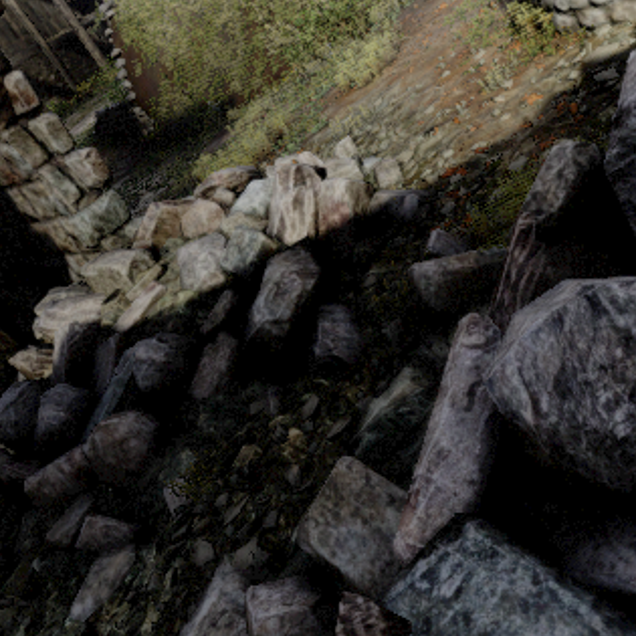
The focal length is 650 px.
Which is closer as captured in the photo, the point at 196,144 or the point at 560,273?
the point at 560,273

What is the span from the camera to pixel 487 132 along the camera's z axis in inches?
179

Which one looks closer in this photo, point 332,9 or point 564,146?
point 564,146

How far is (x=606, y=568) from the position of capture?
1.67m

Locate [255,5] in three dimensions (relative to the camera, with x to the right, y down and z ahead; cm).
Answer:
(-114, -571, 1125)

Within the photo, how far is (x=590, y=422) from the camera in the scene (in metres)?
1.64

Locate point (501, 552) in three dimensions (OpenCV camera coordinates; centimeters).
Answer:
(48, 61, 176)

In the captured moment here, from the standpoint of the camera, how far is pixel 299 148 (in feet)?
23.3

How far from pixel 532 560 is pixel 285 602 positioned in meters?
1.13

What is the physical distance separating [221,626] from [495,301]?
1755 mm

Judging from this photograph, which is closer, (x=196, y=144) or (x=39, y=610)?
(x=39, y=610)

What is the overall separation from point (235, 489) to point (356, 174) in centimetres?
285

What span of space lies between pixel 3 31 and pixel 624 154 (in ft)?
91.6

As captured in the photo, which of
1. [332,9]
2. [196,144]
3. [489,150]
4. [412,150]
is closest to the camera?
[489,150]

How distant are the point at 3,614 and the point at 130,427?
1.37m

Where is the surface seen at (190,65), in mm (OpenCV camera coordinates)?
(-2618, -5240, 12912)

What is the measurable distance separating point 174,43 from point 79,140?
22.7 feet

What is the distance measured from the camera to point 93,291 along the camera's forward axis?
225 inches

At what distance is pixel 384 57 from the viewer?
7162 mm

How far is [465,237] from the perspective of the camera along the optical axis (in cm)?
381

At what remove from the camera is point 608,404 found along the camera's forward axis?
1.61m

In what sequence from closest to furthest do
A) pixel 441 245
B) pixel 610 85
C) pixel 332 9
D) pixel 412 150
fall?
pixel 441 245 < pixel 610 85 < pixel 412 150 < pixel 332 9

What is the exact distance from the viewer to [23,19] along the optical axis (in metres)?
24.9
